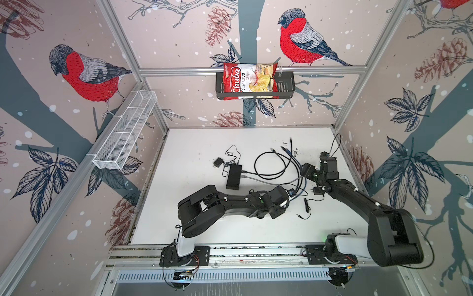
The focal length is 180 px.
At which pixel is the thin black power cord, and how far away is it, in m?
(236, 158), 1.068 m
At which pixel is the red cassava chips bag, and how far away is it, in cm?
(237, 77), 90.6 cm
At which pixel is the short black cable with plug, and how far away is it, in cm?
(308, 208), 86.4 cm
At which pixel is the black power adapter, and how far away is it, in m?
(218, 162), 1.040 m
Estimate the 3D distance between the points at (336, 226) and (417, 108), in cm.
58.5
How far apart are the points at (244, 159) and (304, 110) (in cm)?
53.6
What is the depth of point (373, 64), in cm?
92.8
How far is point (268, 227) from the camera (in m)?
0.827
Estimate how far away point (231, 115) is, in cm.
123.6
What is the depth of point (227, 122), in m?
1.278
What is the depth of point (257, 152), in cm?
109.8
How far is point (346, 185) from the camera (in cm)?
61.8
